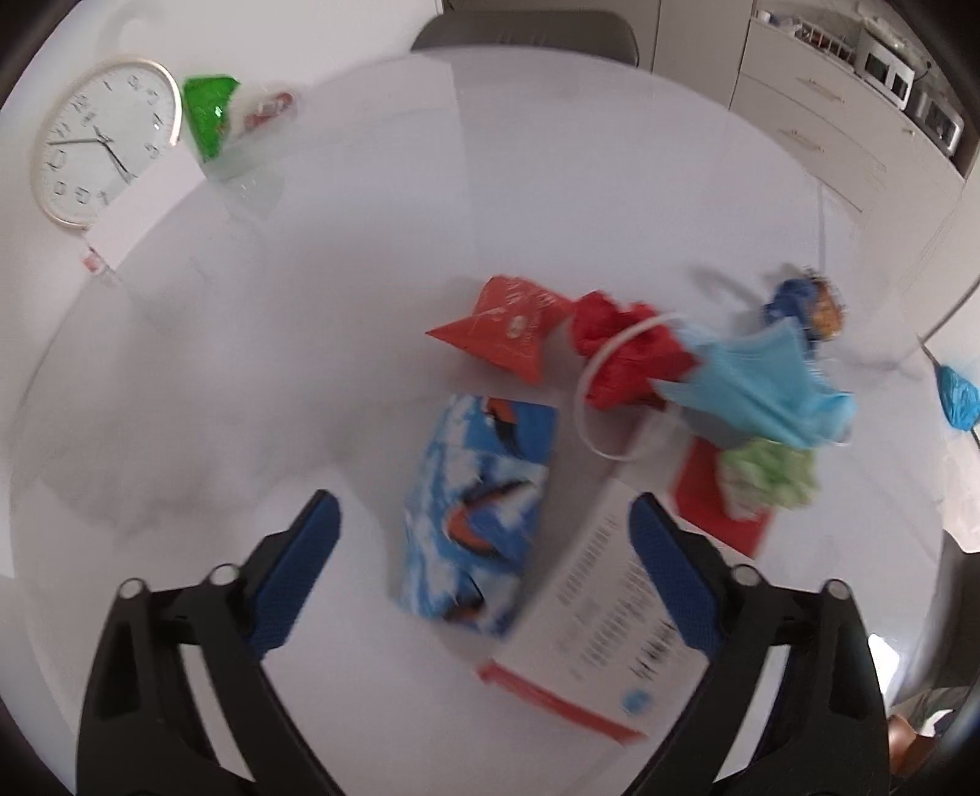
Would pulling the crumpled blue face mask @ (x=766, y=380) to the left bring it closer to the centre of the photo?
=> yes
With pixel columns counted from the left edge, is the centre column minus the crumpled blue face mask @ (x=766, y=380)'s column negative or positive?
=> negative
